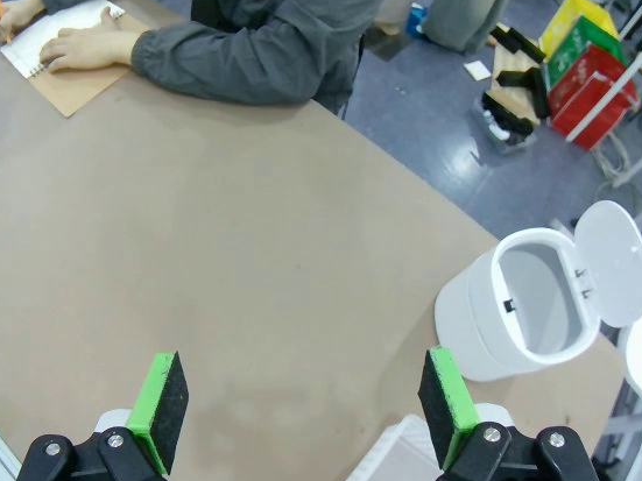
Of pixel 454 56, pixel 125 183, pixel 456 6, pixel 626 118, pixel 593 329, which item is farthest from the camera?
pixel 626 118

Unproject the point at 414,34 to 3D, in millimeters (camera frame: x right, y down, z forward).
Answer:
(488, -1069, 1982)

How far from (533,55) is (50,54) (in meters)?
2.413

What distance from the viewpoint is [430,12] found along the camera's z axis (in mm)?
1844

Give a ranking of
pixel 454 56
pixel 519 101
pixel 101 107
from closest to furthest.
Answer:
pixel 101 107
pixel 519 101
pixel 454 56

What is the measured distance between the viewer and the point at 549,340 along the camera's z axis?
422 millimetres

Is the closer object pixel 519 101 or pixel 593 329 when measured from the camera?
pixel 593 329

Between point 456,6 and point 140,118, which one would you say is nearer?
point 140,118

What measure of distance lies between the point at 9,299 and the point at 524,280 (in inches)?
23.68

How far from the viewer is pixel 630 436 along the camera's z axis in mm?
1306

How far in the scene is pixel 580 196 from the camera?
5.806 ft

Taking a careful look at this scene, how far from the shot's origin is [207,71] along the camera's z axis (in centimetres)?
50.1

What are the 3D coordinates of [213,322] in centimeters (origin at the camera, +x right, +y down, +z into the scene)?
(-11.5, 8.7, 43.8)

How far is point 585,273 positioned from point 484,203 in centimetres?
135.3

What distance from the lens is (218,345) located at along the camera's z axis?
42.9cm

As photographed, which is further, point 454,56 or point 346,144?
point 454,56

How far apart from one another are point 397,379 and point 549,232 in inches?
8.84

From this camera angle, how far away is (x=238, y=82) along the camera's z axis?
50.7 centimetres

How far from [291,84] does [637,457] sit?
6.200ft

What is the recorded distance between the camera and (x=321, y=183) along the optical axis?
0.525 metres

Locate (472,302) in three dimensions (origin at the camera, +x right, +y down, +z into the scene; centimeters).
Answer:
(14.6, 5.9, 38.6)

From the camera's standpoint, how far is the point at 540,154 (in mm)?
1823

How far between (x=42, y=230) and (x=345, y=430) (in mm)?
427
